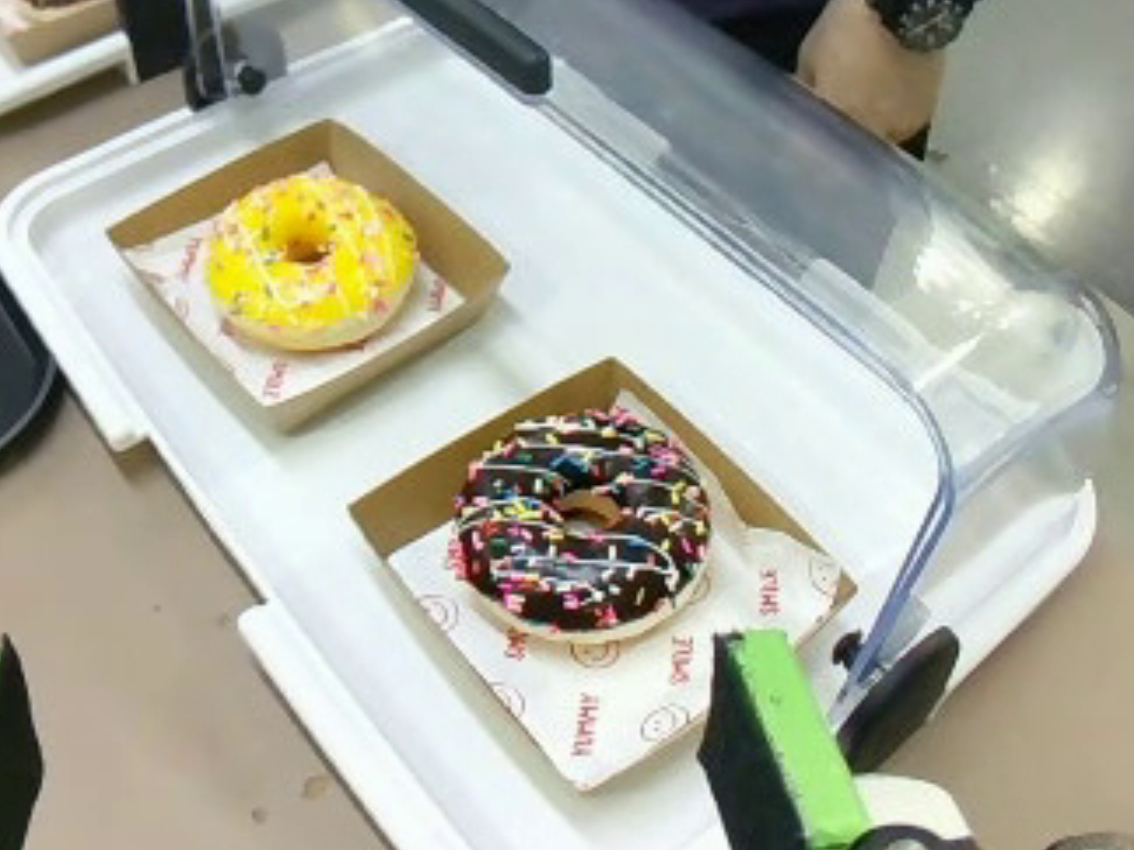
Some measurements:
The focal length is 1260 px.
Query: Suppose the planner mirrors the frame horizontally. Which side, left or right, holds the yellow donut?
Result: right
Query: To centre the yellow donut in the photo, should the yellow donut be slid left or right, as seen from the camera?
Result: right
